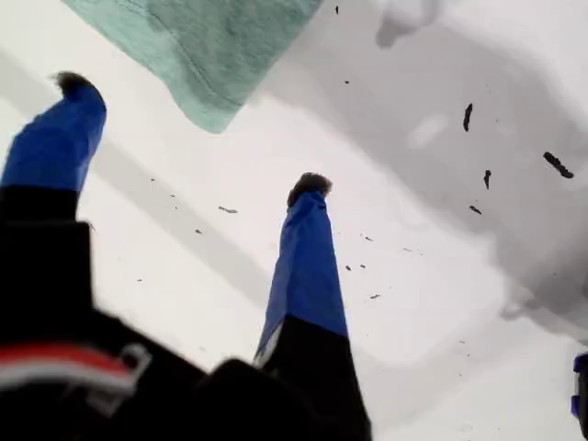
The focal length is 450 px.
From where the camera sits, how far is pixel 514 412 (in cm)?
28.6

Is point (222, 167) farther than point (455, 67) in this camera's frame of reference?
Yes

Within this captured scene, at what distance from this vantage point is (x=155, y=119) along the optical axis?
8.30 inches

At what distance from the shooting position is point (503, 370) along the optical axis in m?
0.260

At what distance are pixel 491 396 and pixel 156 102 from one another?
257mm

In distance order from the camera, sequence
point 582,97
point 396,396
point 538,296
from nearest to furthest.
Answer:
1. point 582,97
2. point 538,296
3. point 396,396

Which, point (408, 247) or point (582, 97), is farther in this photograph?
point (408, 247)

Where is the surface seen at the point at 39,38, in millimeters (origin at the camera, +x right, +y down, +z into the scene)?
(-112, -82, 203)

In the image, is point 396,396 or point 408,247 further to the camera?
point 396,396

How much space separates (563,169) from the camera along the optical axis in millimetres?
166

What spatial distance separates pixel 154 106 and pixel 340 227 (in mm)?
103

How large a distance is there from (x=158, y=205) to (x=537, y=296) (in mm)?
199

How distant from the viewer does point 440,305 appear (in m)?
0.236

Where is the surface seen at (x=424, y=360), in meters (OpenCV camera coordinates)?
(0.080, 0.085, 0.274)

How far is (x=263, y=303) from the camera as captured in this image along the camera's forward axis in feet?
0.923

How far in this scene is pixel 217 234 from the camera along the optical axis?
252mm

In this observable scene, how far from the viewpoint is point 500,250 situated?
0.655ft

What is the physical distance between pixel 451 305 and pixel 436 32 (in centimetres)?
14.1

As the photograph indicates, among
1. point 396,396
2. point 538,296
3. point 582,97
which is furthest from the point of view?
point 396,396

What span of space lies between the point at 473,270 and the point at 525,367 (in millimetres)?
83

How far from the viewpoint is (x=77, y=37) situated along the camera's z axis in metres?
0.194

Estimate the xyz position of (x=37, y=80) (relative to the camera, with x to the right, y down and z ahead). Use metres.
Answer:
(-0.124, -0.069, 0.222)

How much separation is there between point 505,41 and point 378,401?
0.260m
